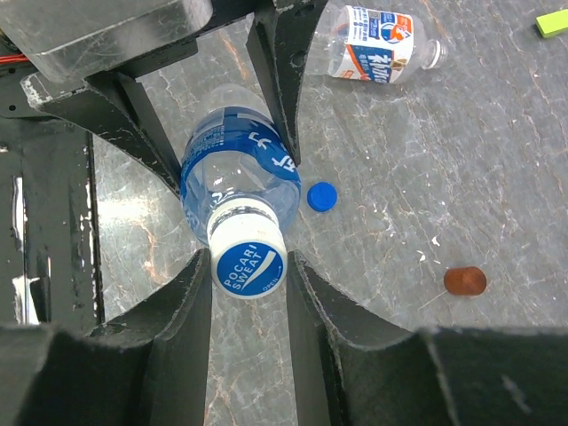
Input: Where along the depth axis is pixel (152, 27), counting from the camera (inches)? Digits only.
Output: 3.2
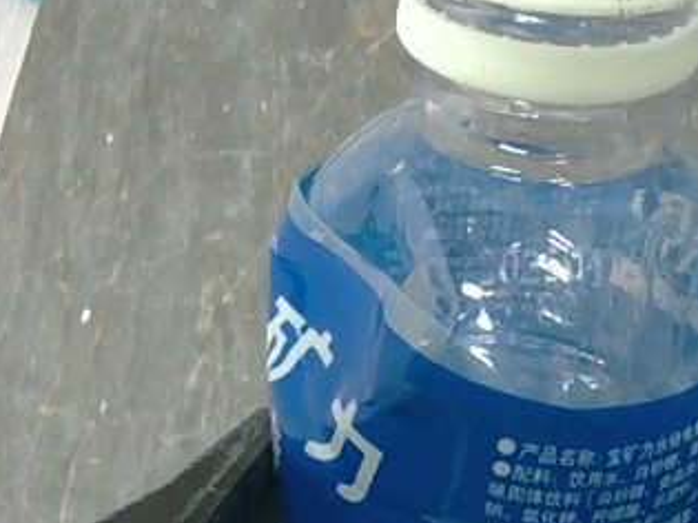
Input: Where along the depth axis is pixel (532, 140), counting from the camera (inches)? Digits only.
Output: 3.7
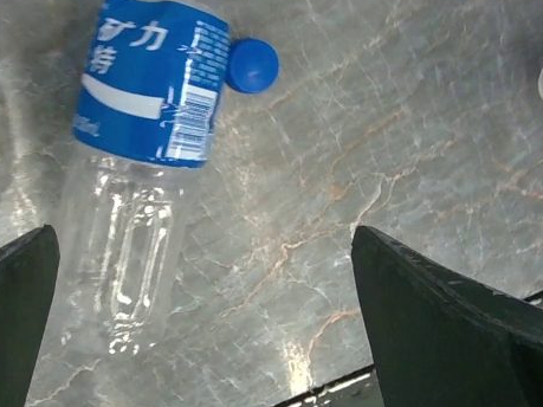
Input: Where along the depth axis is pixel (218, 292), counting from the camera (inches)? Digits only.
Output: 12.5
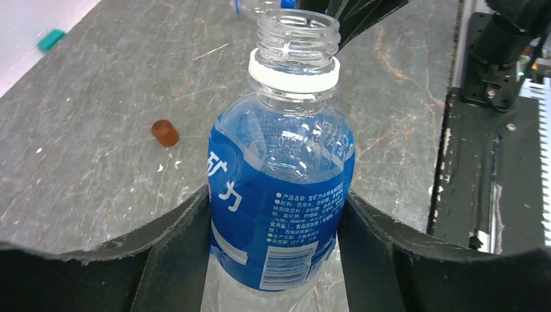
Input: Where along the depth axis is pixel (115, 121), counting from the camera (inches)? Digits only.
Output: 17.1
